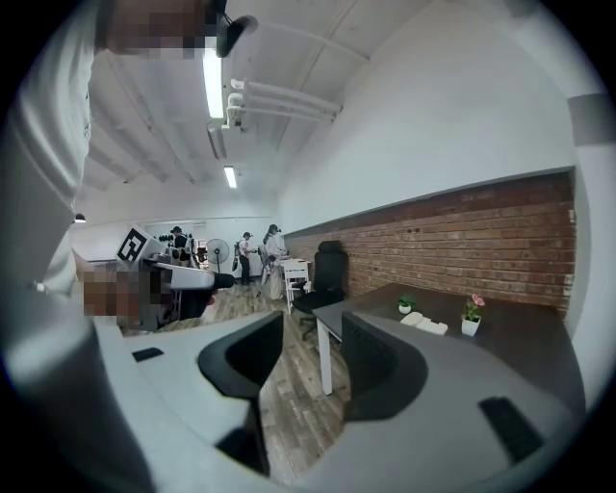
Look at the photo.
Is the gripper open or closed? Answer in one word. Open
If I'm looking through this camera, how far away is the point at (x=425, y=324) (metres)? 0.44
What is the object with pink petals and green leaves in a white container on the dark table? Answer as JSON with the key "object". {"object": "potted flower"}
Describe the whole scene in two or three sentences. A wide fisheye view shows a room with white walls, a wood-look floor and a brick-patterned lower wall on the right. A dark table with small potted plants stands near a black office chair, and people and a fan can be seen in the background. The gripper's two dark fingers are at the bottom of the view.
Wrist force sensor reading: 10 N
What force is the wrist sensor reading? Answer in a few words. 10 N
